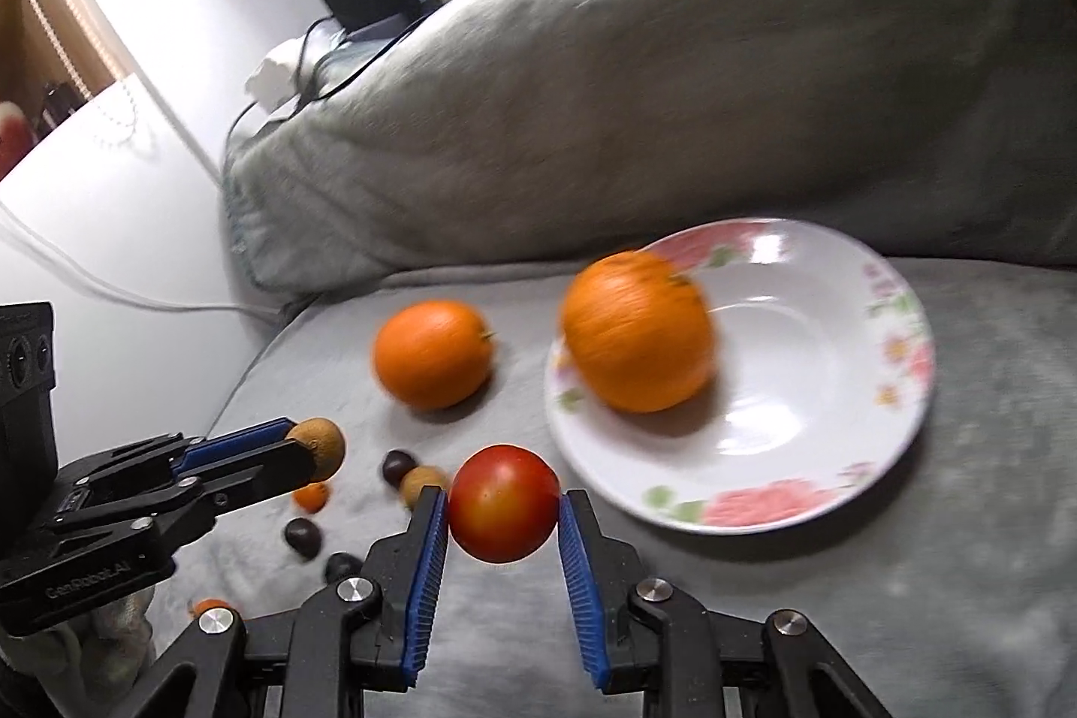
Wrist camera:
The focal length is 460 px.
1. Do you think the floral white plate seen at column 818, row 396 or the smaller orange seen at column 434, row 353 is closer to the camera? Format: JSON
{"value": "floral white plate"}
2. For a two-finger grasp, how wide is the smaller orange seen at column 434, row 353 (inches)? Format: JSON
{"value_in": 3}
